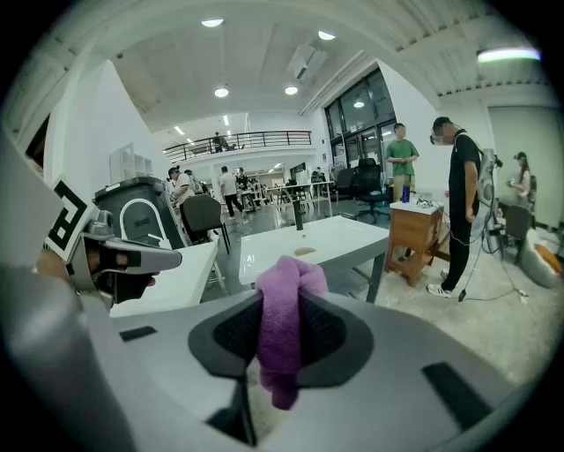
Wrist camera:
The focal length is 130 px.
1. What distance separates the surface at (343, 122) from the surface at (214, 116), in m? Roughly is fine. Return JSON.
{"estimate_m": 5.4}
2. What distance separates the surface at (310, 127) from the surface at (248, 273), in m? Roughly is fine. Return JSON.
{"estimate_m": 7.4}
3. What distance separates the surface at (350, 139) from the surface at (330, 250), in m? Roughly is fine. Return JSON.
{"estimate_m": 5.6}
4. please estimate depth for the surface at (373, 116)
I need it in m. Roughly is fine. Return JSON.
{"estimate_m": 3.1}
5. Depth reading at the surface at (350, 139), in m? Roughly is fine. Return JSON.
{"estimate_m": 4.3}
